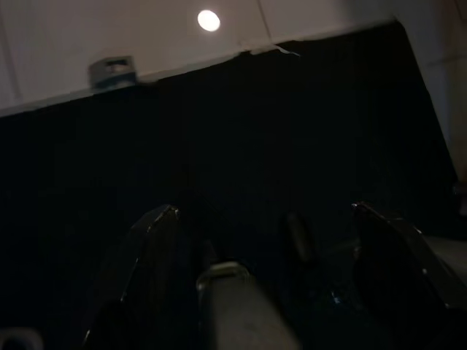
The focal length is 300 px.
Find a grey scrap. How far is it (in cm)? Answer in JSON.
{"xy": [112, 71], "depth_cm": 64.4}
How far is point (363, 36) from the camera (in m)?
0.844
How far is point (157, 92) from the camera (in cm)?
67.4
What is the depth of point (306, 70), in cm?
79.6
